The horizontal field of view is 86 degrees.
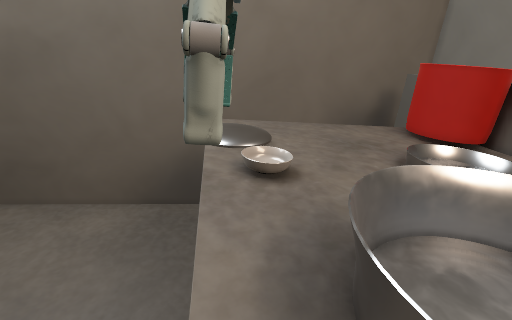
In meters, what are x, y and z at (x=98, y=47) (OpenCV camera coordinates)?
(-0.929, -0.664, 1.619)

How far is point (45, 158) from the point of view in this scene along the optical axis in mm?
1799

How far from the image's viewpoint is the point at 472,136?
3.709 ft

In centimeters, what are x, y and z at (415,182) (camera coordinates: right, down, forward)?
(27.7, 3.9, 47.7)

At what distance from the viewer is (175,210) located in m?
1.966

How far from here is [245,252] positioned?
1.402 feet

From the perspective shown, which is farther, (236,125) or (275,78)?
(275,78)

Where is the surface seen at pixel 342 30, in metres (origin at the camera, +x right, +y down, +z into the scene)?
(0.562, -0.841, 1.782)

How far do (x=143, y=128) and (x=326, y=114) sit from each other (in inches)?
49.88

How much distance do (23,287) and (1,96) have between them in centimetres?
113.0

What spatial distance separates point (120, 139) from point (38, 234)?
28.23 inches

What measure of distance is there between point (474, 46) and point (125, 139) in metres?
2.243

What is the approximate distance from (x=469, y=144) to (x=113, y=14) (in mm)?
1957

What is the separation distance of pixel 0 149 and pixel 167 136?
103.1 centimetres

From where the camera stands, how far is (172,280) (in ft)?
4.472

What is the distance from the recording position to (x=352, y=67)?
1.877 meters

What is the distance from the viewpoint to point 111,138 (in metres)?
1.815

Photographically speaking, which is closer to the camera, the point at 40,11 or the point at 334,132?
the point at 334,132

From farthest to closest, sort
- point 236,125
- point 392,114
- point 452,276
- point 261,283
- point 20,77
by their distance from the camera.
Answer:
point 392,114 → point 20,77 → point 236,125 → point 452,276 → point 261,283

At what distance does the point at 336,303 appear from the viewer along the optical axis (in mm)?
350

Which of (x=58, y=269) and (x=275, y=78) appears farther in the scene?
(x=275, y=78)

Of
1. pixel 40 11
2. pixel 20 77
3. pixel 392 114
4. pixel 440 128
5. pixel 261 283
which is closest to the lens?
pixel 261 283

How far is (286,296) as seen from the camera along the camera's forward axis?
0.354 m
